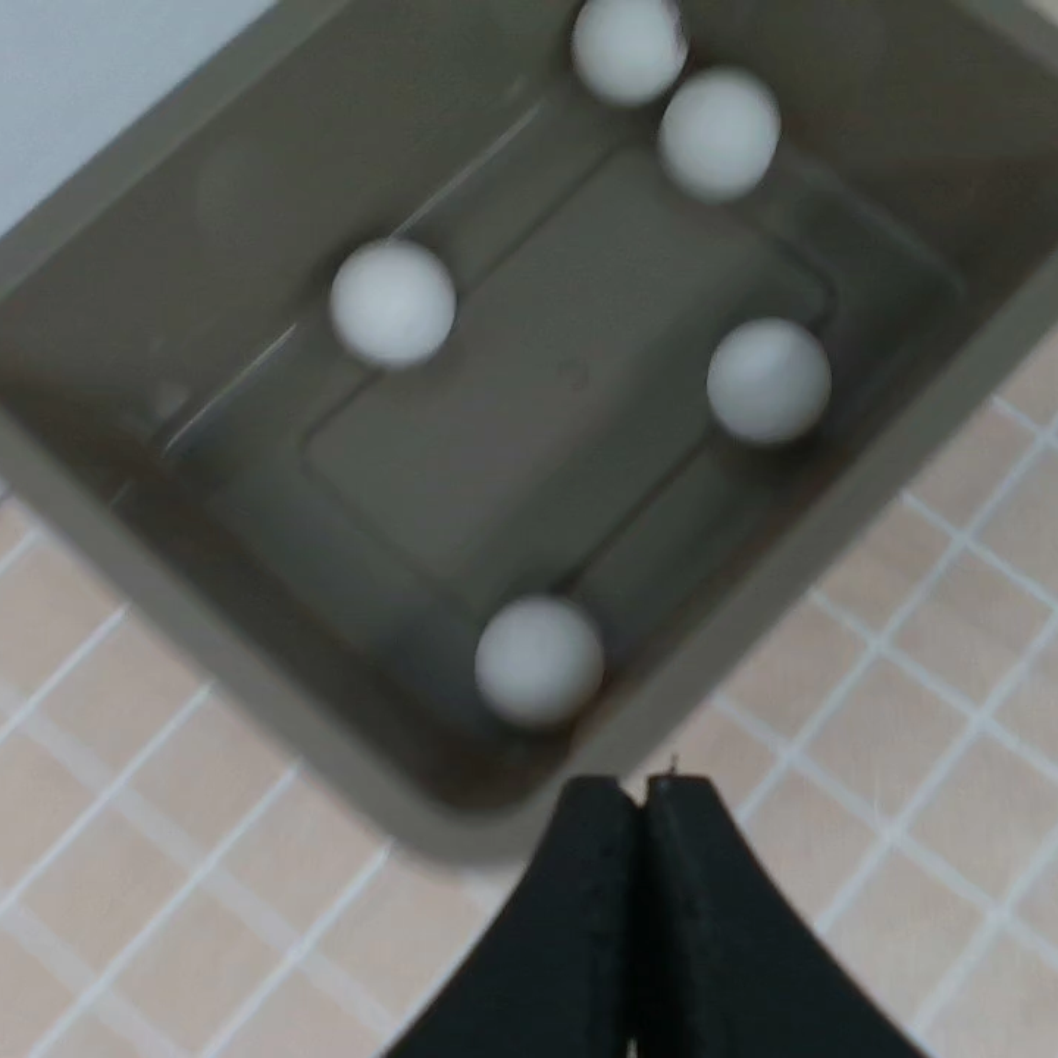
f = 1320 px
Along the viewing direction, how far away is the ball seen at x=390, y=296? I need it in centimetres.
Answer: The ball seen at x=390, y=296 sits about 41.7 centimetres away.
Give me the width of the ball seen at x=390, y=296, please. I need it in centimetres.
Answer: Approximately 4.0 centimetres.
